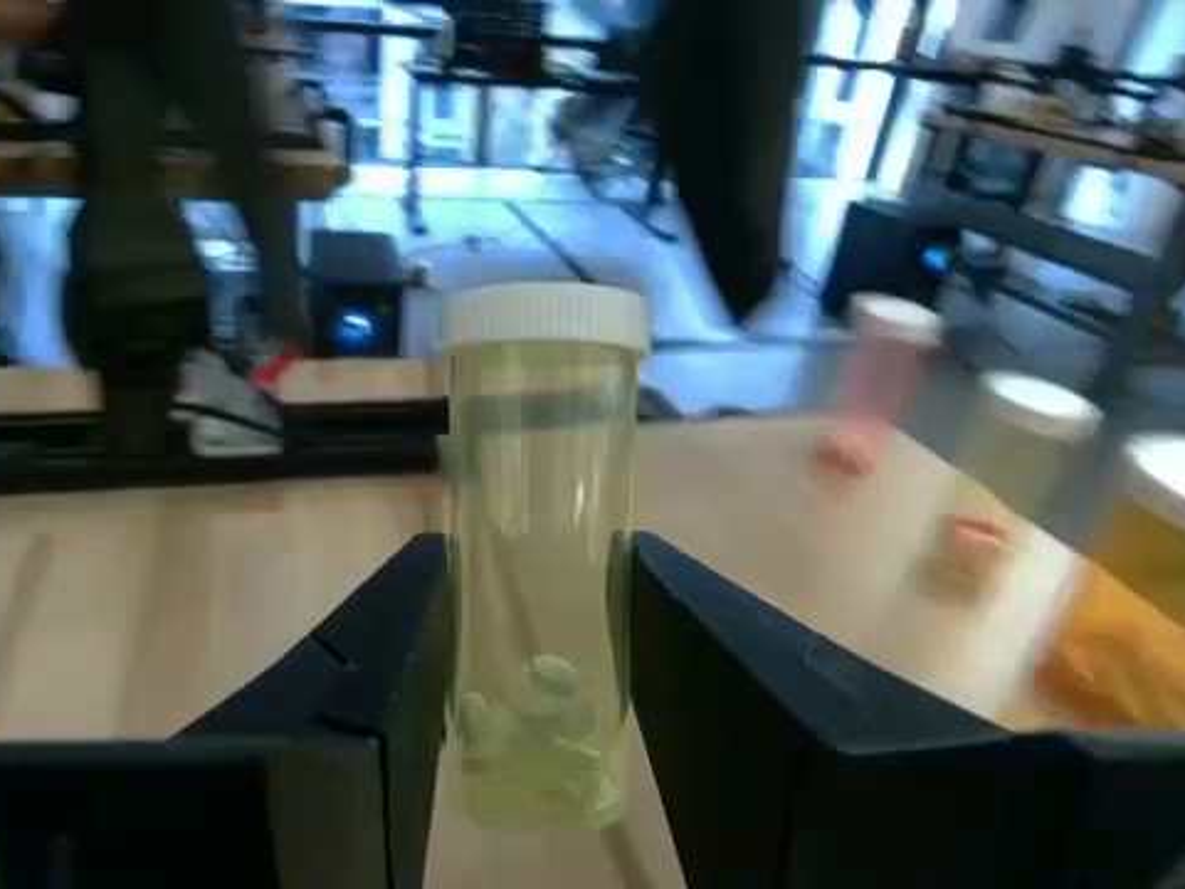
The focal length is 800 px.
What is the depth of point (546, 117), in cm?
451.2
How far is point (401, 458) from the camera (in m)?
0.540
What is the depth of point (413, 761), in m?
0.068
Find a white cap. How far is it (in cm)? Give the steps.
Location: (546, 317)
Endpoints: (445, 314), (647, 319)
Size in the image = √((647 - 445)² + (319 - 314)²) = 202 px
Physical size ≈ 2.5 cm
Distance = focal length × physical size / size in the image = 800 × 2.5 / 202 = 9.9 cm
